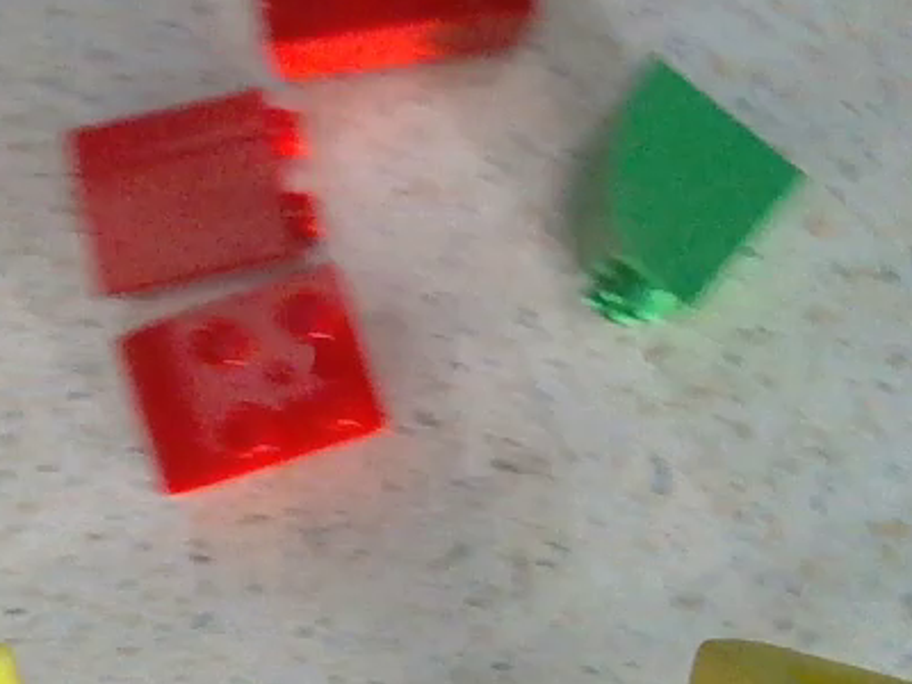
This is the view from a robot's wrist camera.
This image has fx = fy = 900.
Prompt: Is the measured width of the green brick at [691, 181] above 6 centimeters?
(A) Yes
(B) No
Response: (B) No

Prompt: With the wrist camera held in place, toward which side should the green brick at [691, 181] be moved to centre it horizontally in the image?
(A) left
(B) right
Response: (A) left

